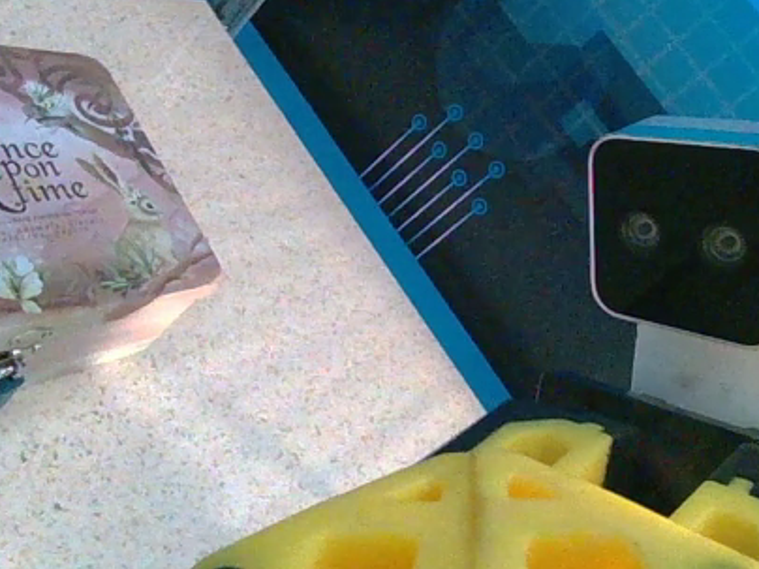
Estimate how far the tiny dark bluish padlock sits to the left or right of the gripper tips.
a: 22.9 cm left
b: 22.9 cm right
a
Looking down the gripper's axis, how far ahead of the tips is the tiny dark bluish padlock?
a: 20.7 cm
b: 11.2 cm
a
